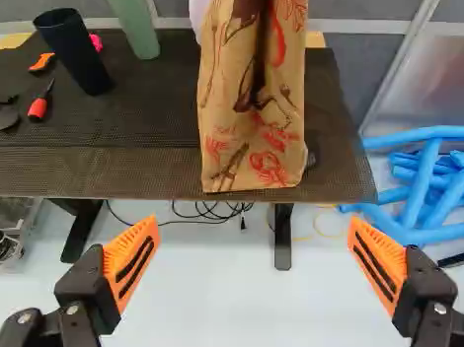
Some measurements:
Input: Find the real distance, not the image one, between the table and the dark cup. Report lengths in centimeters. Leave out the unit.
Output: 23.0
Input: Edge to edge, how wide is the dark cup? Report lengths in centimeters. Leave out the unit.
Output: 8.0
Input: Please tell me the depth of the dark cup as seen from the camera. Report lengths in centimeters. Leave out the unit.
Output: 49.0
